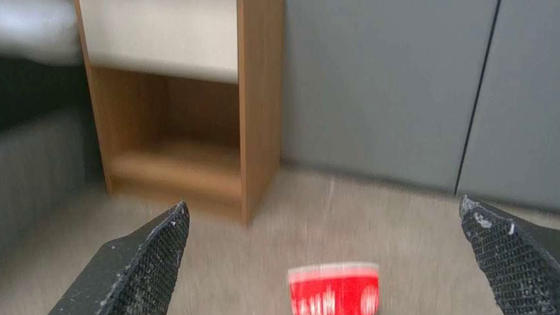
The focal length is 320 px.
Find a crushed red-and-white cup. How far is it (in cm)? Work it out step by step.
Location: (334, 301)
Edge pixels: (292, 312), (377, 307)
Size in pixels = sqrt((377 - 292)^2 + (312 - 307)^2) = 85 px
Actual size: about 14.6 cm
Distance from the camera = focal length * actual size / size in pixels = 320 * 14.6 / 85 = 55.0 cm
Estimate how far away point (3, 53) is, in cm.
57.7
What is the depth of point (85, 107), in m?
0.791
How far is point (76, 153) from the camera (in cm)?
79.7
